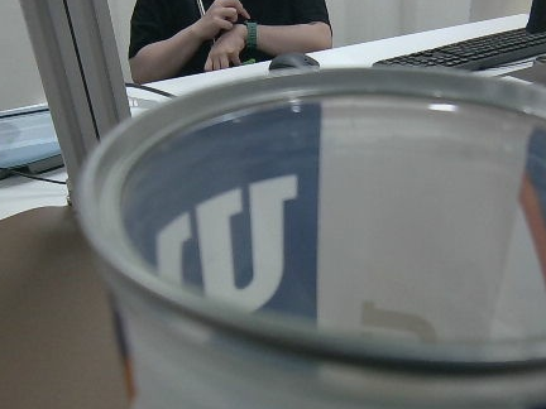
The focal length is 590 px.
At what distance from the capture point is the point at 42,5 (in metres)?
0.441

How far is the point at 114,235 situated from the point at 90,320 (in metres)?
0.307

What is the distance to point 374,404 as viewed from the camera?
0.086 metres

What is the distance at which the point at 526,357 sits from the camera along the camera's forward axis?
93 mm

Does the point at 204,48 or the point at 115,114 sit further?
the point at 204,48

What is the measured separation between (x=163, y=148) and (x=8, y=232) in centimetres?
39.6

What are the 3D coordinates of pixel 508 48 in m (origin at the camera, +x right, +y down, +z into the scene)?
(0.490, -0.325, 1.206)

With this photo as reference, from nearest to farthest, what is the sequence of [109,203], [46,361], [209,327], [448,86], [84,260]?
[209,327], [109,203], [448,86], [46,361], [84,260]

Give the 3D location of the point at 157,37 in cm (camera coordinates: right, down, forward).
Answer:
(-30.0, -43.5, 155.6)

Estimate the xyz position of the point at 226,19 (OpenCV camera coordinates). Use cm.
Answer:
(-10.9, -44.0, 141.6)

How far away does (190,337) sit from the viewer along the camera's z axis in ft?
0.305

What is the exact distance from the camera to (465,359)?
88 millimetres

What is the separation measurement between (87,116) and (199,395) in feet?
1.412

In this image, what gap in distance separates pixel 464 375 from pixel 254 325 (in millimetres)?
33

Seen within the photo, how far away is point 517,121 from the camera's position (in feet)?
0.590

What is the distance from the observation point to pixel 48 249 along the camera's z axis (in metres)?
0.483

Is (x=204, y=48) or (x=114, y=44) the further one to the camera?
(x=204, y=48)

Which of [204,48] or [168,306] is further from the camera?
[204,48]

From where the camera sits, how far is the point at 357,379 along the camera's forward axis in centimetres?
8.6

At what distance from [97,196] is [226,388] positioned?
61 mm

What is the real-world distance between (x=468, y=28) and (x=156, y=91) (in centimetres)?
80.7

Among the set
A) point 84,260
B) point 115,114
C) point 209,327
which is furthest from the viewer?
point 115,114

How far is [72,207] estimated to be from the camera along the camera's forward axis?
533 millimetres
